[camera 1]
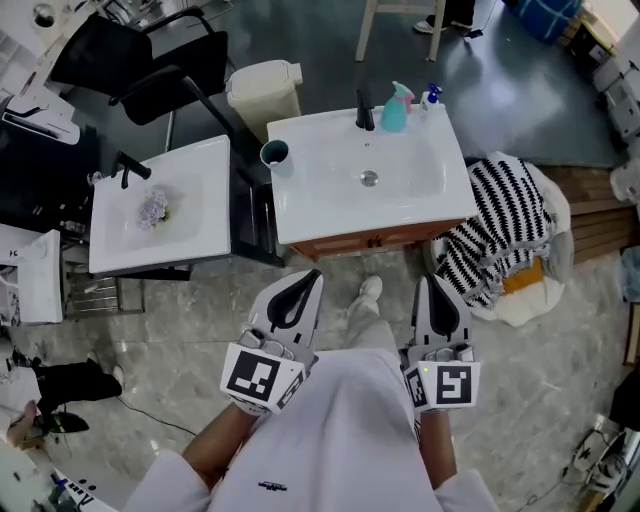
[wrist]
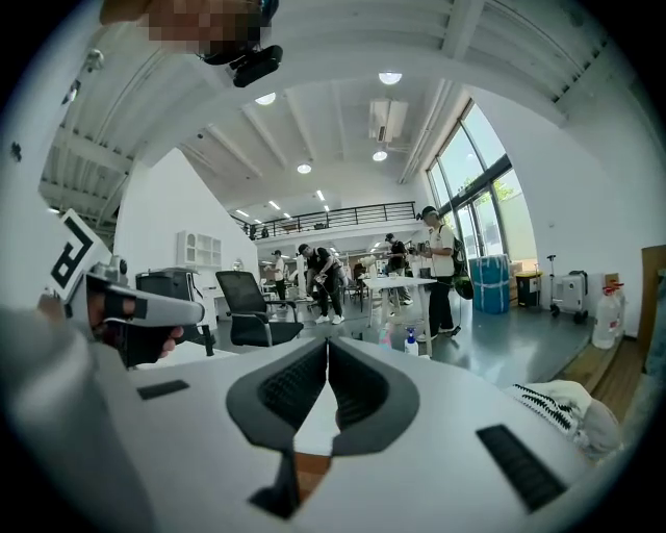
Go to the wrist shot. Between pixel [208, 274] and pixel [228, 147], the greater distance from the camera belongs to pixel [228, 147].
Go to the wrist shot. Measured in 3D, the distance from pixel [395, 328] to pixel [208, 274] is 3.56 m.
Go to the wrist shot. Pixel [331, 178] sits 6.04 m from the camera.
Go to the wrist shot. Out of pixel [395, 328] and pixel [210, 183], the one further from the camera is pixel [210, 183].
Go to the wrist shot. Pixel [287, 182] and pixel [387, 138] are 4.25 m apart.
